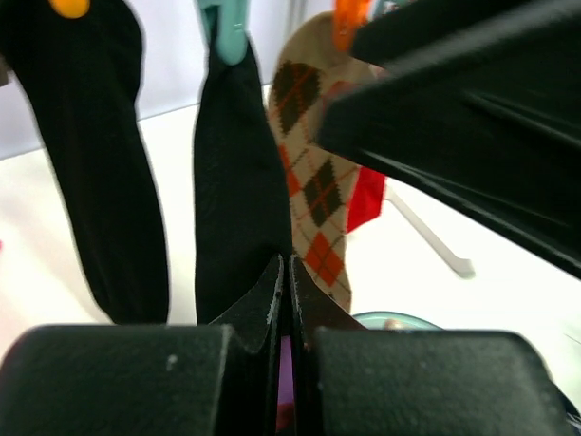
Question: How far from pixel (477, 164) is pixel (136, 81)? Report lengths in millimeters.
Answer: 179mm

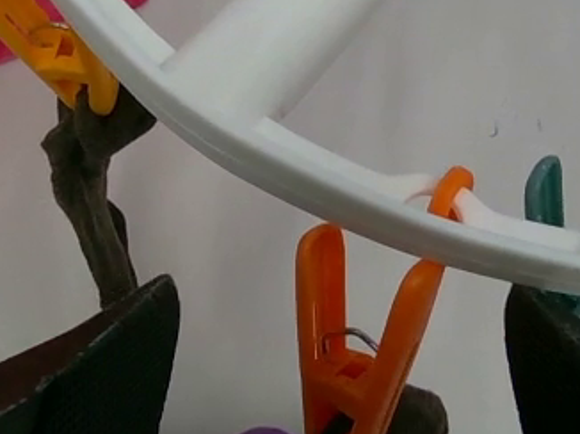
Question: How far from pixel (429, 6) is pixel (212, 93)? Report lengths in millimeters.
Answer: 491mm

